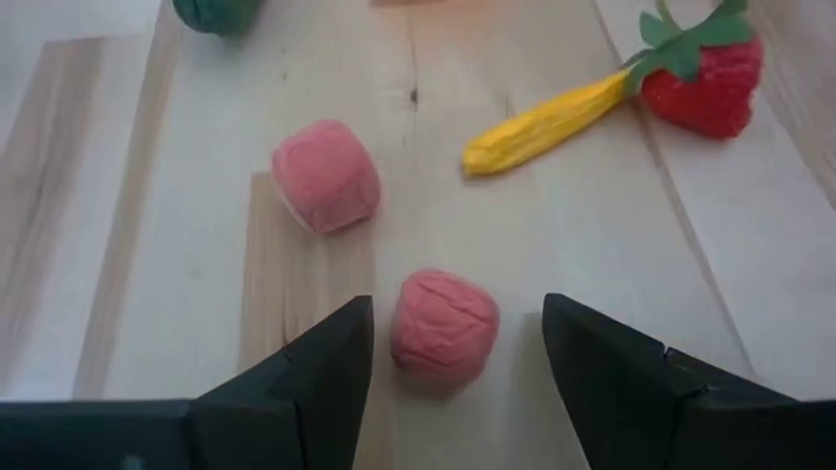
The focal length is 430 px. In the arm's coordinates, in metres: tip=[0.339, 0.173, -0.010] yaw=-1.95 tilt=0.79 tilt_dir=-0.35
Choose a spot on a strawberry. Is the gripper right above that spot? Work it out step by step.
Strawberry: at (706, 78)
Spot straight below the gripper: (461, 308)
Offset right in the picture ≈ 0.072 m
Offset up in the picture ≈ 0.064 m
Picture right, in the arm's axes = (cos(yaw), sin(yaw)) = (cos(-1.95), sin(-1.95)) = (-0.370, -0.929)
Picture up, in the arm's axes = (-sin(yaw), cos(yaw)) = (0.929, -0.370)
Move = offset right × picture right + offset up × picture up = 0.072 × (-0.370, -0.929) + 0.064 × (0.929, -0.370) = (0.033, -0.091) m
New position = tip + move = (0.339, 0.173) + (0.033, -0.091) = (0.372, 0.082) m
Distance to move = √(0.033² + (-0.091)²) = 0.097 m
Lined up (within 0.02 m)? 0.097 ≥ 0.02, so no
